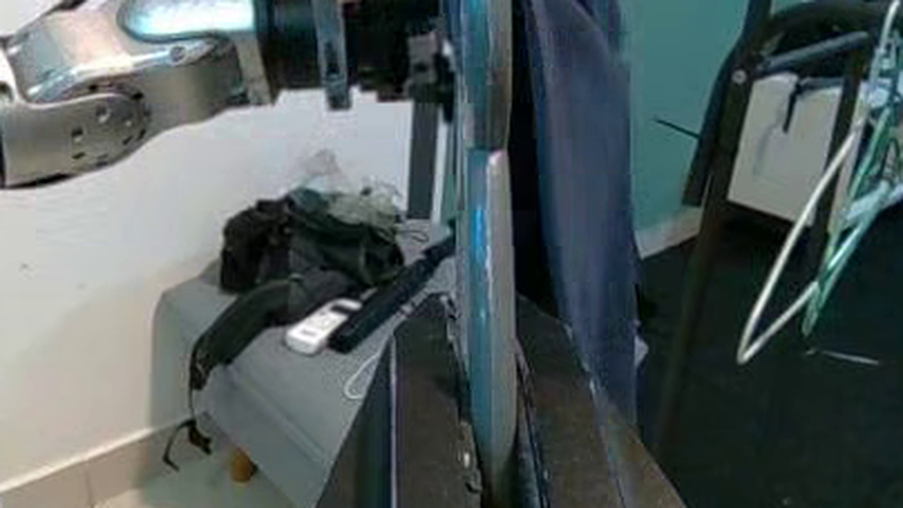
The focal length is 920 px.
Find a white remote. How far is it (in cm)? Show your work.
Position in the image: (311, 332)
Edges: (290, 348), (358, 305)
Apparent size = sqrt((358 - 290)**2 + (348 - 305)**2) = 80 px
True size ~ 8.8 cm
Depth = focal length * true size / apparent size = 920 * 8.8 / 80 = 101.2 cm
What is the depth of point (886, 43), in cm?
65.2
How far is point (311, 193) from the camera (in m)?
1.055
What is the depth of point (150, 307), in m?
1.087
